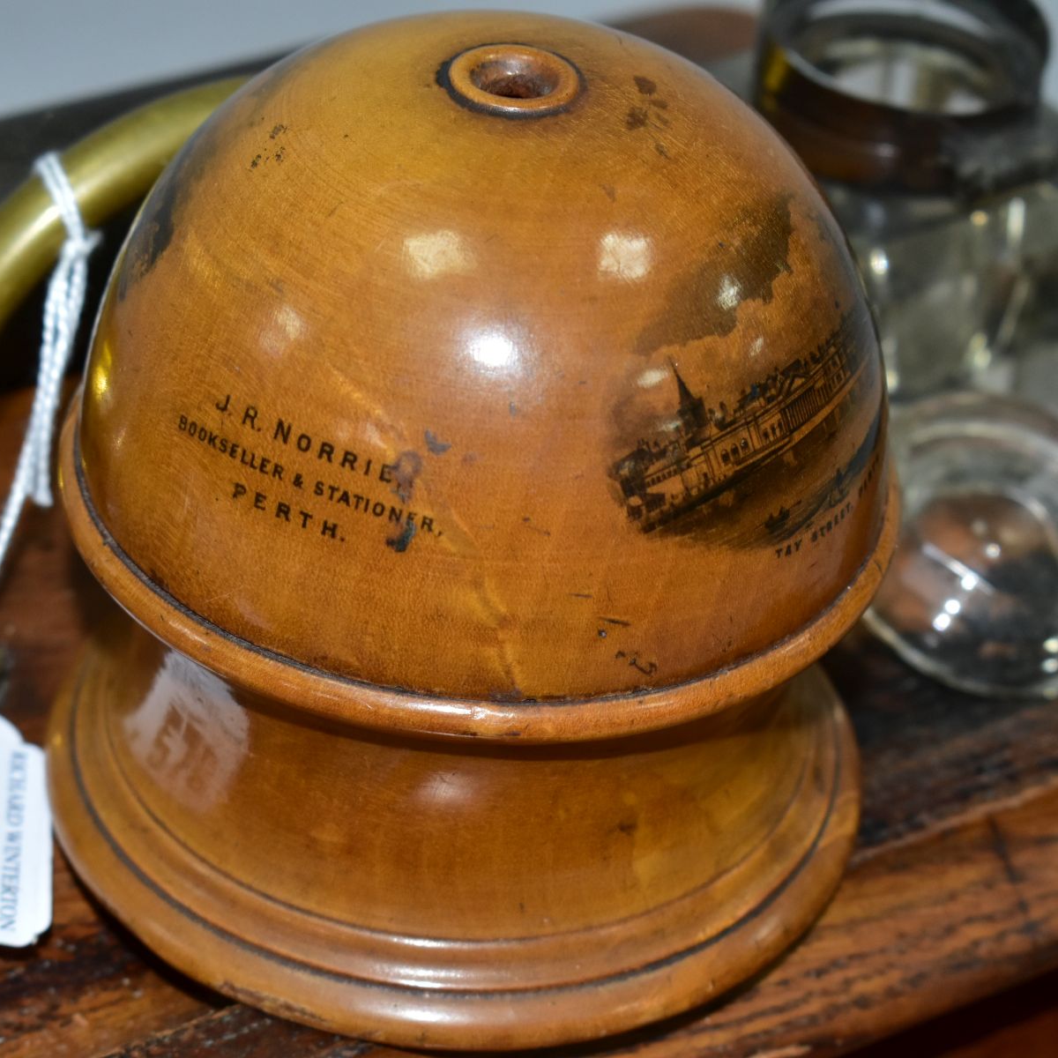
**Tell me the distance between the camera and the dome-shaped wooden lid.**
30.8 cm.

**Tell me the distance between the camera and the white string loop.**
38.0 cm.

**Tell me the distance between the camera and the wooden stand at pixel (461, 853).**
34.3 cm.

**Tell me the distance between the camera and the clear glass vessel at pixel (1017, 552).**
41.8 cm.

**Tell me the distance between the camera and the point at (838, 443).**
32.5 cm.

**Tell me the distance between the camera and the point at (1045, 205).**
45.4 cm.

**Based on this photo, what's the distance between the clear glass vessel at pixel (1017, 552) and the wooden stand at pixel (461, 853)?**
11.5 cm.

